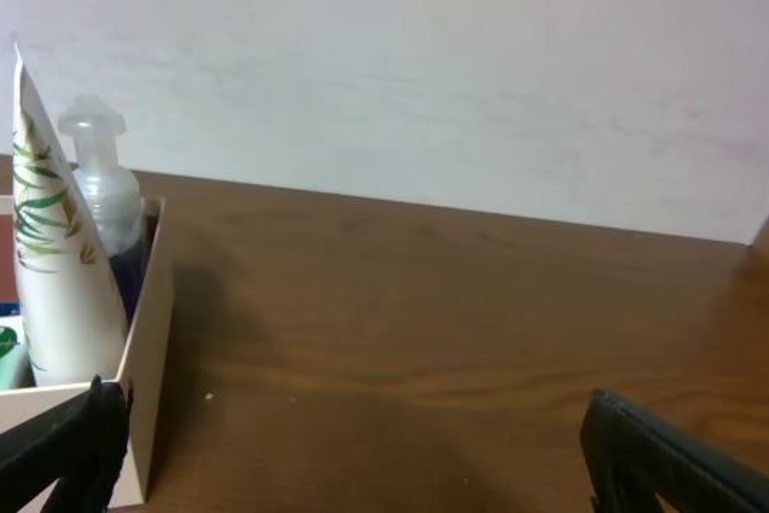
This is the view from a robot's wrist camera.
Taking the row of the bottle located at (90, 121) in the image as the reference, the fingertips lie below it.
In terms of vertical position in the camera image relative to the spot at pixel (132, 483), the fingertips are further up.
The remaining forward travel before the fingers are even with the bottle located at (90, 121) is 199 mm.
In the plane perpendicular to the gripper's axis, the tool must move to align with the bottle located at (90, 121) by 153 mm left and 31 mm up.
